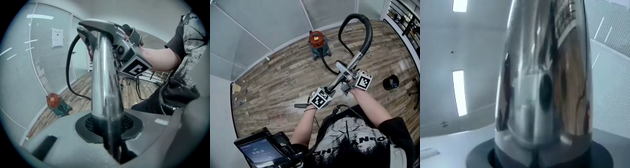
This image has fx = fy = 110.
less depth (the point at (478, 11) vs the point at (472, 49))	The point at (478, 11).
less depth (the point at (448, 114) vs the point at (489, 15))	The point at (489, 15).
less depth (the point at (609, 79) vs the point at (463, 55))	The point at (609, 79).
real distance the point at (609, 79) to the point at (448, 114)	4.19 m.
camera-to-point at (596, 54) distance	1.17 m.
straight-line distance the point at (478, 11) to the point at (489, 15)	0.26 m.
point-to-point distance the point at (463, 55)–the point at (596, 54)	2.73 m.
